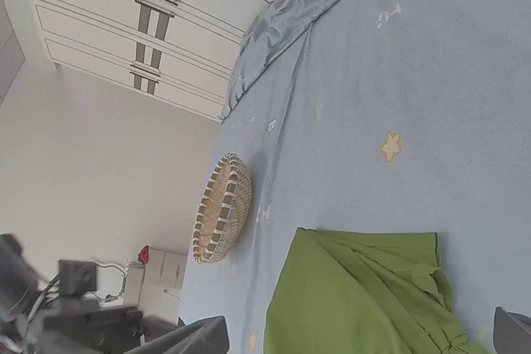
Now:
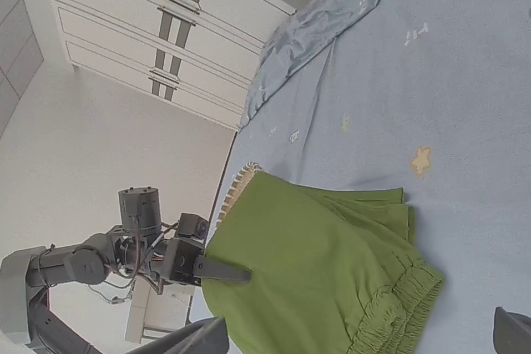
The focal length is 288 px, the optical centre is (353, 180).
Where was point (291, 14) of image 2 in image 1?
[270, 1]
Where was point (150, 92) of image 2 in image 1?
[132, 87]
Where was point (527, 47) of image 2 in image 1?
[500, 24]
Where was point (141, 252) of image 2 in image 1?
moved
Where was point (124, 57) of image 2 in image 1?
[104, 53]
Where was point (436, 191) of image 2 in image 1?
[406, 178]
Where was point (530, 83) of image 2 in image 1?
[503, 61]
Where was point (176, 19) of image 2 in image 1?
[155, 11]
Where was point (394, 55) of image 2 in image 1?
[367, 38]
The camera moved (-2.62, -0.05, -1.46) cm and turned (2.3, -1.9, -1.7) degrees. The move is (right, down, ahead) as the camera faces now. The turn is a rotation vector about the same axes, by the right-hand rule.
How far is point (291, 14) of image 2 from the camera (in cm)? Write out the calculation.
In image 1: (270, 1)
Lens distortion: too large to triangulate
Depth by eye ≈ 132.9 cm
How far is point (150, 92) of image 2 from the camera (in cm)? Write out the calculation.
In image 1: (132, 87)
Lens distortion: too large to triangulate
Depth by eye ≈ 211.9 cm
